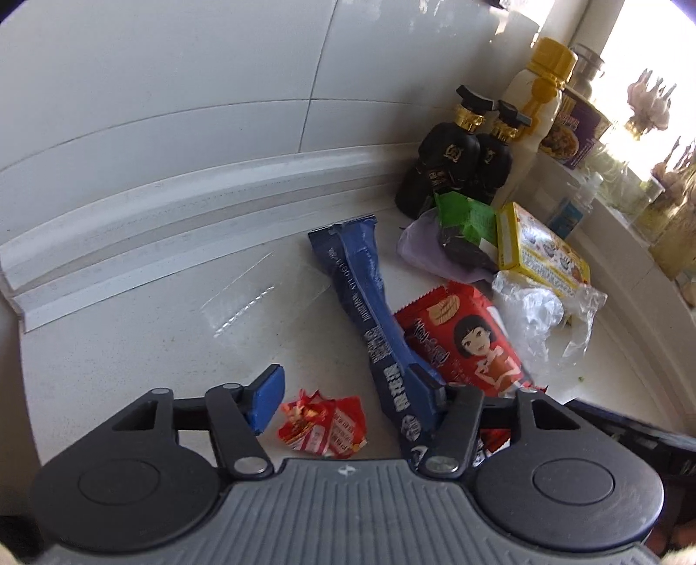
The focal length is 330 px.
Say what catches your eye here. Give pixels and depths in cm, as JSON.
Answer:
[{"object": "crinkled red foil wrapper", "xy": [324, 424], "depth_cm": 16.6}]

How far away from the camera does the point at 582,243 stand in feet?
1.14

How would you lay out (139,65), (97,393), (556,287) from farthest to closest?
1. (556,287)
2. (97,393)
3. (139,65)

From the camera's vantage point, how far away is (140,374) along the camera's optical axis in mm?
164

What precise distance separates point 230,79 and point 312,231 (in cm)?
13.9

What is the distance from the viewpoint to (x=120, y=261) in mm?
187

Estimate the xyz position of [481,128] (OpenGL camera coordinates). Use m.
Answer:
(0.143, 0.178, -0.300)

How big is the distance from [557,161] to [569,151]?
0.084 feet

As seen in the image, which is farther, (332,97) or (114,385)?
(332,97)

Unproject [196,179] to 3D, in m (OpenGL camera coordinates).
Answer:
(-0.109, 0.079, -0.199)

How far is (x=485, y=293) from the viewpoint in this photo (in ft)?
0.93

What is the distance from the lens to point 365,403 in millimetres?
197

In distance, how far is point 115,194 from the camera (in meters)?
0.17

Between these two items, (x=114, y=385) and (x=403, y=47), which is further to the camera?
(x=403, y=47)

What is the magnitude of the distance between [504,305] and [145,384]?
0.811 ft

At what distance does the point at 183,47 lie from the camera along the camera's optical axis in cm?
12.5

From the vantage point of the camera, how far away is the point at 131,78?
4.67 inches

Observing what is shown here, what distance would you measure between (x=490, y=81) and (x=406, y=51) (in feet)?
0.53
